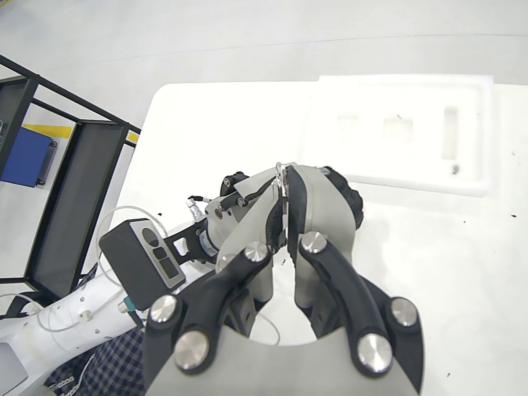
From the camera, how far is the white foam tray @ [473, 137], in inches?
15.4
